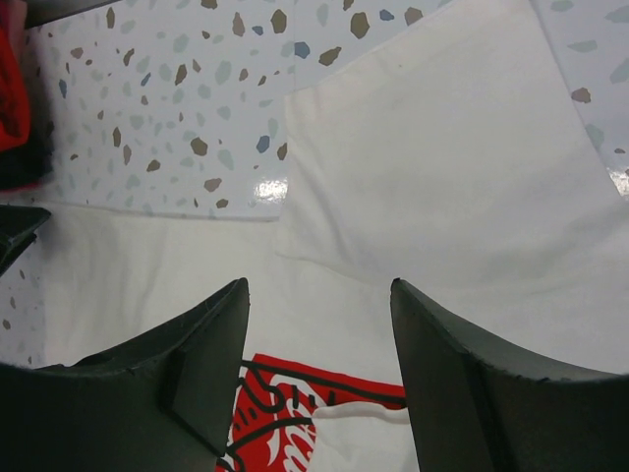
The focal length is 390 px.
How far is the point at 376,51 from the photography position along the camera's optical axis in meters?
0.284

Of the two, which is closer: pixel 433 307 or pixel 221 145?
pixel 433 307

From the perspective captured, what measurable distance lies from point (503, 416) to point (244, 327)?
9.8 centimetres

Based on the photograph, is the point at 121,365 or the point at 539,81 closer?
the point at 121,365

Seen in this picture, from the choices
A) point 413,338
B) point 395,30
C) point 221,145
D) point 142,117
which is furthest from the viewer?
point 142,117

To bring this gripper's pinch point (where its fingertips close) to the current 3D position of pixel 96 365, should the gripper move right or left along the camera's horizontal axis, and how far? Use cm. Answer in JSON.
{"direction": "left", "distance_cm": 3.9}

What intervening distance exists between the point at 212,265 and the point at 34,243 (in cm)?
28.6

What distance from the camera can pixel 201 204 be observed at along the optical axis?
1.202 ft

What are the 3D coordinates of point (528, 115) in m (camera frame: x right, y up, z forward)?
(0.133, 0.082, 0.248)

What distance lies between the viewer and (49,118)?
44.8 centimetres

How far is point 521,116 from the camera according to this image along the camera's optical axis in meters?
0.250

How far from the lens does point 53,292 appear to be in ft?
1.572

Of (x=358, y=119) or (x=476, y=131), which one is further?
(x=358, y=119)

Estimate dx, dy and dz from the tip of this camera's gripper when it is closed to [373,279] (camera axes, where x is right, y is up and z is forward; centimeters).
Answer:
(4.2, -1.1, 15.3)

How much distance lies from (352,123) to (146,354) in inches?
10.05

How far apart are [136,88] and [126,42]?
0.157ft

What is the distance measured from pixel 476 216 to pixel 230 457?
0.327 meters

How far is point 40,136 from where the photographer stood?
457 millimetres

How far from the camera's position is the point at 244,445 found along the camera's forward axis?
373mm

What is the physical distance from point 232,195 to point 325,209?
9.4 cm

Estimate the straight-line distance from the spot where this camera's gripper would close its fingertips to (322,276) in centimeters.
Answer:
17.2

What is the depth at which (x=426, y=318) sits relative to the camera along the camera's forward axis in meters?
0.101

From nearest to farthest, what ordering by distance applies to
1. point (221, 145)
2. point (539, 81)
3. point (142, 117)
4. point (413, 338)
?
point (413, 338) → point (539, 81) → point (221, 145) → point (142, 117)

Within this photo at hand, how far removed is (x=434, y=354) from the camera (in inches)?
3.61

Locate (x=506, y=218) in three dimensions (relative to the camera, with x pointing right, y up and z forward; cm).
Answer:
(12.4, 1.6, 26.0)

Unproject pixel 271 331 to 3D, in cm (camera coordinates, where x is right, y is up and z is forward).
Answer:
(-4.6, -8.0, 34.7)

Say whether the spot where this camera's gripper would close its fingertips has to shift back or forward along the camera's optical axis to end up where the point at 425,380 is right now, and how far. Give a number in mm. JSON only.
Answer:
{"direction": "back", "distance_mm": 49}
